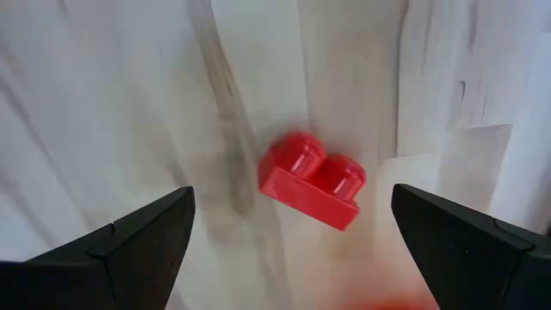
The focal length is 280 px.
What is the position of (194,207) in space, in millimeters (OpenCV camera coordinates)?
(-32, 22, 111)

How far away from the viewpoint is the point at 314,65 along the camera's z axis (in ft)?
0.53

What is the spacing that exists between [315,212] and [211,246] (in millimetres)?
107

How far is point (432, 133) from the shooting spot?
18.4 cm

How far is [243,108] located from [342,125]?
2.52 inches

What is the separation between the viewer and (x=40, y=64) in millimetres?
159

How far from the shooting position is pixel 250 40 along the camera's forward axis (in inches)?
6.11

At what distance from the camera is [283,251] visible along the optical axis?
232 mm

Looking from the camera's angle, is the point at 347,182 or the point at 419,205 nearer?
the point at 419,205

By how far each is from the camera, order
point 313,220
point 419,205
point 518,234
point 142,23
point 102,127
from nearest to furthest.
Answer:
point 518,234 → point 419,205 → point 142,23 → point 102,127 → point 313,220

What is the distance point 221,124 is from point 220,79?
0.093ft

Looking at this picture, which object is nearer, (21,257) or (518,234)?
(518,234)

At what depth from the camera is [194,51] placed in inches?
6.20

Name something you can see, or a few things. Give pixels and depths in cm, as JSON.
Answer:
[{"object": "small red two-stud block", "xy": [312, 179], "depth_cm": 16.2}]

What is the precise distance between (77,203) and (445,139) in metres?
0.27

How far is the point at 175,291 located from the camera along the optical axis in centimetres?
25.5

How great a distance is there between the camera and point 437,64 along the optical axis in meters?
0.16

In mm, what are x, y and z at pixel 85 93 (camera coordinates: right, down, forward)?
(-114, -36, 167)
